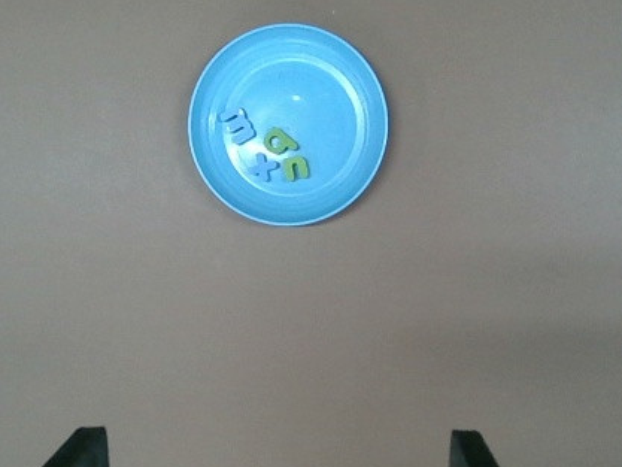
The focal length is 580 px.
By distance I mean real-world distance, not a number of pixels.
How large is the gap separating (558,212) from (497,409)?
215mm

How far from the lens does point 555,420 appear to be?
598 millimetres

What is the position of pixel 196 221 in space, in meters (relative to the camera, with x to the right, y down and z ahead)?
(-0.121, -0.012, 0.610)

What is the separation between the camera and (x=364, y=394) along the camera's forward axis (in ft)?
1.993

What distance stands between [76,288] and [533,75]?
0.526 metres

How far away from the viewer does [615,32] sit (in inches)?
22.81

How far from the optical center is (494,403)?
0.601 m

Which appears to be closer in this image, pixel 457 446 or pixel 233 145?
pixel 457 446

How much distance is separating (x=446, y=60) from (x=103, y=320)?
451 mm

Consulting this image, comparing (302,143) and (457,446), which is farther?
(302,143)

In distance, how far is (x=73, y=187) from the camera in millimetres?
615

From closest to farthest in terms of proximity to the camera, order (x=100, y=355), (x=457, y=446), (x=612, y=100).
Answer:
(x=457, y=446) → (x=612, y=100) → (x=100, y=355)

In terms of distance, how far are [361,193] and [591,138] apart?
0.793 feet

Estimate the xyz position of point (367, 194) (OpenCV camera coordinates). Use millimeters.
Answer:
(59, -40, 599)

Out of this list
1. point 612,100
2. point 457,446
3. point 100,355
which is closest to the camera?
point 457,446

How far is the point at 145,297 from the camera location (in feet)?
2.020

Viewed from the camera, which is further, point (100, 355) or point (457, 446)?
point (100, 355)

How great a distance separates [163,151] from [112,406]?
0.920 ft

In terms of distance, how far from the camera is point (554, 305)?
1.948 ft

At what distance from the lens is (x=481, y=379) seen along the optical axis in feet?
1.970

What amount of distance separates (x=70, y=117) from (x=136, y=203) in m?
0.115

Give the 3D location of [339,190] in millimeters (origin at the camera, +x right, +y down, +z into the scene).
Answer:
(29, -43, 587)

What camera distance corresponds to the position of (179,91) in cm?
60.5
